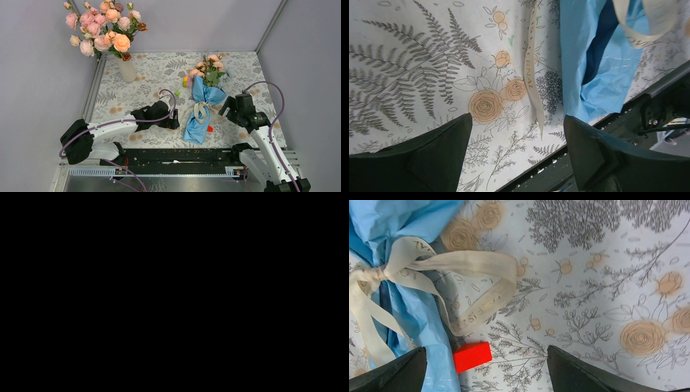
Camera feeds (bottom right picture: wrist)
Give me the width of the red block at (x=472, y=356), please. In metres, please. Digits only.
0.030
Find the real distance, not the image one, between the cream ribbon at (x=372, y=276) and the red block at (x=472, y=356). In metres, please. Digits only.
0.138
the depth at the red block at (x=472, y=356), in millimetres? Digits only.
267
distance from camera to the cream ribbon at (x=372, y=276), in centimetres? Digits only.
20.1
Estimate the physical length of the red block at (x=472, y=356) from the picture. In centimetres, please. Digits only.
4.8
